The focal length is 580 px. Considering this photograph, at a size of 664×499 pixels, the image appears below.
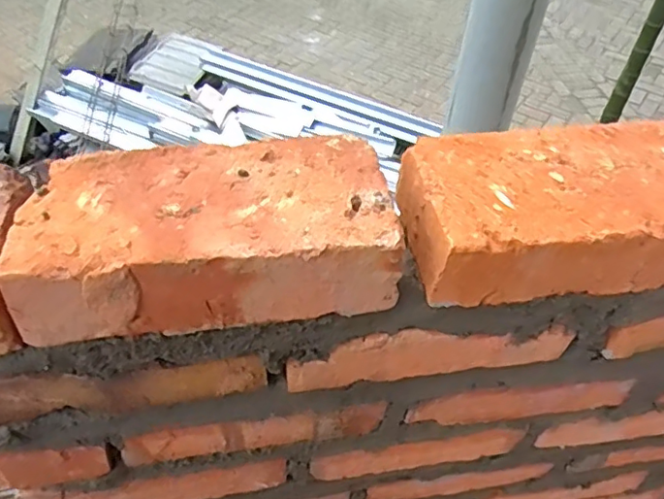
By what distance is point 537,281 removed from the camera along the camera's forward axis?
0.268m

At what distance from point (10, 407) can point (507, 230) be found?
0.805ft

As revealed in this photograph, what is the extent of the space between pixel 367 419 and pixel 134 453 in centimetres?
13.5

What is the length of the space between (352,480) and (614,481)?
260mm

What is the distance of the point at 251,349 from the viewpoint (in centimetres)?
27.0

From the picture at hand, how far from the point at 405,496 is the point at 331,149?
30.3 centimetres

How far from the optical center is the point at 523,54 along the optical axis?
1840 millimetres

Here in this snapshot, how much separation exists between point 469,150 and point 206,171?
129 mm

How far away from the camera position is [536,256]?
0.250 meters

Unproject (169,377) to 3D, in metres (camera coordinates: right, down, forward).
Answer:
(-0.078, 0.061, 0.277)

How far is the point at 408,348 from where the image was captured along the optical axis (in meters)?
0.289

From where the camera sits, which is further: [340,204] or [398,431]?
[398,431]

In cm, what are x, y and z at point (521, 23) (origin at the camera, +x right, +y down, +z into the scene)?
(57.4, -68.4, 174.3)

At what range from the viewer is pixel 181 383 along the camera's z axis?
0.283 metres

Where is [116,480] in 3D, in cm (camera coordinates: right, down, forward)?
(-12.7, 13.6, 34.2)

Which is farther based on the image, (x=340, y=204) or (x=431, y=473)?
(x=431, y=473)

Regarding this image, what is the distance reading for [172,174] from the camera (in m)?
0.261

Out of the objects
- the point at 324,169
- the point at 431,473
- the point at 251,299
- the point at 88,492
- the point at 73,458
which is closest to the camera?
the point at 251,299

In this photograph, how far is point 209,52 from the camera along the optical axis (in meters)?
2.741

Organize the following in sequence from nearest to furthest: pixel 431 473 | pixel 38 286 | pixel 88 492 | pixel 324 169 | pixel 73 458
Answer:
pixel 38 286 < pixel 324 169 < pixel 73 458 < pixel 88 492 < pixel 431 473

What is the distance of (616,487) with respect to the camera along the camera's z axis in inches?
20.53

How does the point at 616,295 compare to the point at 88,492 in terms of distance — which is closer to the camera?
the point at 616,295

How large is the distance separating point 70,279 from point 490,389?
0.243 metres
